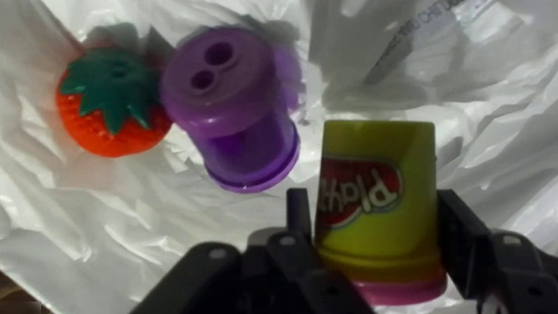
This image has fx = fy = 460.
How far from the camera would you say the spot at pixel (41, 271) is (inches)? ~8.9 in
Is the pink-lidded tub at (378, 211) nearer the camera than the spot at pixel (520, 50), or is it the reverse? The pink-lidded tub at (378, 211)
distance from camera to the spot at pixel (40, 3) (inches)? ~6.8 in
distance camera the spot at pixel (293, 136)
Answer in inches. ~8.0 in
please estimate depth for the spot at pixel (57, 196)
Answer in inches. ~8.1 in
is the camera less than 10 in away from the spot at pixel (212, 96) Yes
Check: the spot at pixel (105, 29) nearer than 3.1 in to camera? No
